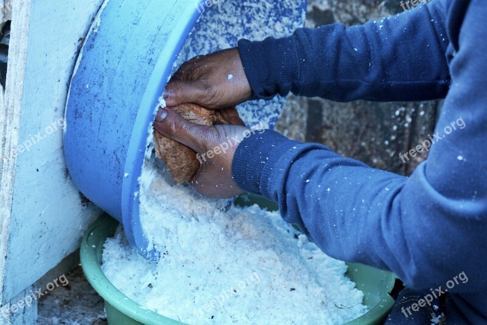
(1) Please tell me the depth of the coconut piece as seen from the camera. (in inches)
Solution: 47.6 in
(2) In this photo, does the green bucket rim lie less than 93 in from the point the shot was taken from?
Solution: yes
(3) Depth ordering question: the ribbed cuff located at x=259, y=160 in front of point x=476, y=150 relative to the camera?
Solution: no
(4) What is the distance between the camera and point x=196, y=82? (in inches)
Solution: 48.4 in
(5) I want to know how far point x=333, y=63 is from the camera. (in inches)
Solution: 49.0 in
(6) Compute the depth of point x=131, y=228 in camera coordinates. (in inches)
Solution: 44.0 in
